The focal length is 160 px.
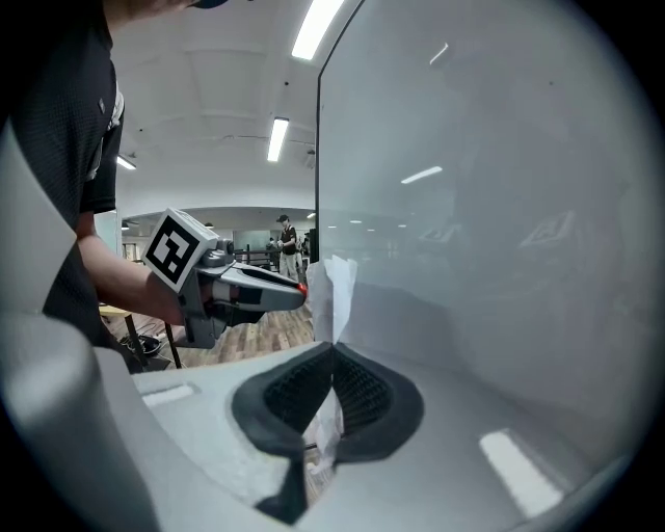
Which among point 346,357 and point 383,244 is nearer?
point 346,357

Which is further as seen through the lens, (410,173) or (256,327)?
(256,327)

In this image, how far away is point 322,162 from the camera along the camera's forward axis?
1.295 feet

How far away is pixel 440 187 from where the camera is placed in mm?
114

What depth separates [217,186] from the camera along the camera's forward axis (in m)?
3.349

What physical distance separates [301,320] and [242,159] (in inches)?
163.03

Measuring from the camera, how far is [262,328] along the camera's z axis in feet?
7.058

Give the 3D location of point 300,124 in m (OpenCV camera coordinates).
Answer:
(-0.699, -3.030, 2.683)

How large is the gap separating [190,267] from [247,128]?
426.9 centimetres

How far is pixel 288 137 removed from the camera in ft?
9.884

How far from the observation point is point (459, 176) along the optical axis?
0.314 ft

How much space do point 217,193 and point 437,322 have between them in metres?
4.969

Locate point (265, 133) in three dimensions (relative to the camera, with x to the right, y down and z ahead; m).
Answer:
(-1.555, -3.012, 2.819)

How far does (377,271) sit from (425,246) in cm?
8.0

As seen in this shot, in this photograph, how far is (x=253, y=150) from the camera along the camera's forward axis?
10.635ft

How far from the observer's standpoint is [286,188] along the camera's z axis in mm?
4025

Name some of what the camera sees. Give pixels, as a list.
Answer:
- paper (335, 290)

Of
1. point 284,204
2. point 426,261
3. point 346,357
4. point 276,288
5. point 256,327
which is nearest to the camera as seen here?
point 346,357
